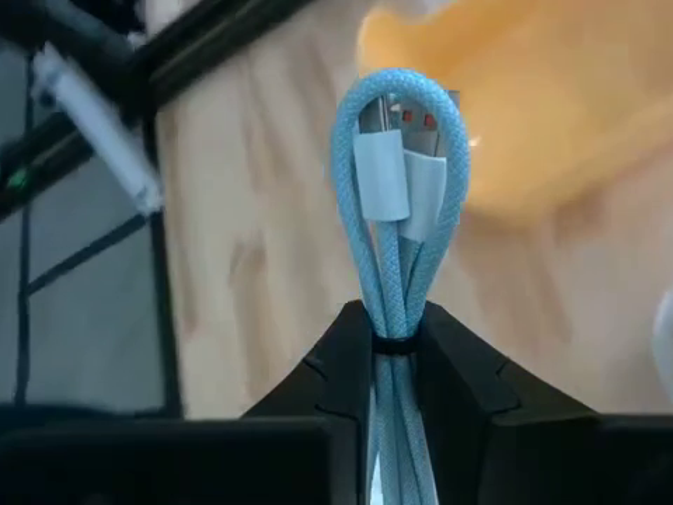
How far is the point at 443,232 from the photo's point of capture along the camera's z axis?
8.6 centimetres

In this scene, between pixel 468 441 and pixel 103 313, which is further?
pixel 103 313

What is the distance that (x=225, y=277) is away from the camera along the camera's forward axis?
359 millimetres

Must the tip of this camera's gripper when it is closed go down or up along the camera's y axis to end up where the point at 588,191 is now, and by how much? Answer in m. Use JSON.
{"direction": "up", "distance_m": 0.052}

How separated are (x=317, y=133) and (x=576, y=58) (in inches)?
7.17

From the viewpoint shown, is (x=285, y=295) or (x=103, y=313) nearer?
(x=285, y=295)

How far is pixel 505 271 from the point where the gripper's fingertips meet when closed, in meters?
0.167

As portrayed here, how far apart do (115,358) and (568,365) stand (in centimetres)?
35.9

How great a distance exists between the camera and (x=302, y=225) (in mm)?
335

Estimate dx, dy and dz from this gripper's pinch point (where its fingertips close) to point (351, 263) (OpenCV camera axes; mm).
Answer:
(-6, -12, 198)

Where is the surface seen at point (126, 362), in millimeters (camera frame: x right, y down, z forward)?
(-178, 93, 394)

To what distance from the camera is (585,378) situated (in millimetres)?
222

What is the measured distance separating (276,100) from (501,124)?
0.191 metres

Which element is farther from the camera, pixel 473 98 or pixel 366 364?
pixel 473 98

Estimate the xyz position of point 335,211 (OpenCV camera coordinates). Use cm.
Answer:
(0.0, -2.9, 32.3)

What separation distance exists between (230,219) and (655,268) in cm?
29.1

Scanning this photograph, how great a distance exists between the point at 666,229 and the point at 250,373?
0.267 meters

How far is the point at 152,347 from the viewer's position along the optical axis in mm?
381

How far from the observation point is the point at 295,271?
0.327 meters

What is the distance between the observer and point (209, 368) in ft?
1.122

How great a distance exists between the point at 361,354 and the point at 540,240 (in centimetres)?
20.5

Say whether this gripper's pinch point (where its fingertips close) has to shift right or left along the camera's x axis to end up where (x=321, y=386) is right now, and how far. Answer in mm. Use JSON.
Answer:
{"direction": "left", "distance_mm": 18}

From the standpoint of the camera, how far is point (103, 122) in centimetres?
40.9

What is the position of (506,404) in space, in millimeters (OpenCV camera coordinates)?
(23, 21, 60)

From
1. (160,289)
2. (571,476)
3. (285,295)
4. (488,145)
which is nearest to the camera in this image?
(571,476)

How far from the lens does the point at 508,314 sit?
24.8cm

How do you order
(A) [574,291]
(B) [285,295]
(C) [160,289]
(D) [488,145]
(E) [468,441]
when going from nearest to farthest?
1. (E) [468,441]
2. (A) [574,291]
3. (D) [488,145]
4. (B) [285,295]
5. (C) [160,289]
